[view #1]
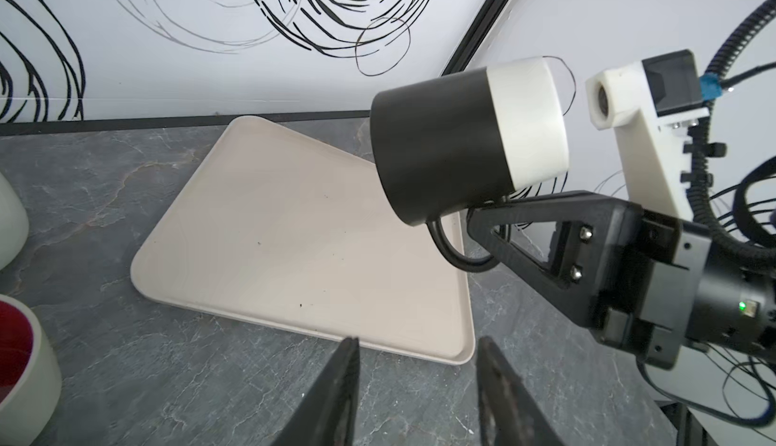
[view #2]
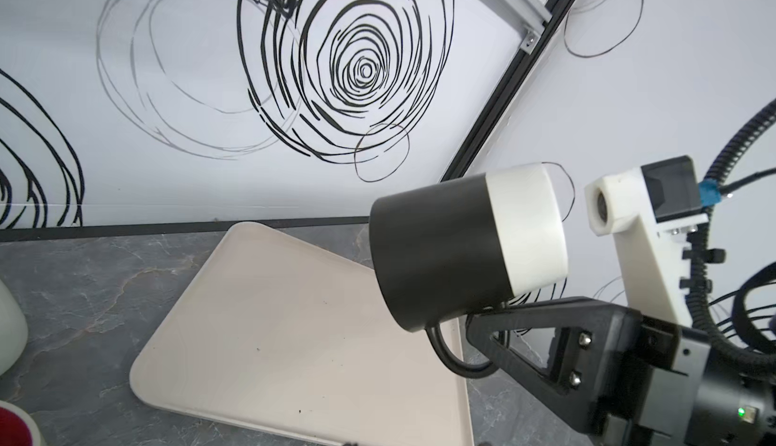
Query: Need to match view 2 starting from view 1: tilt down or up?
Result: up
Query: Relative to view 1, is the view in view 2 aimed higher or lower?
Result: higher
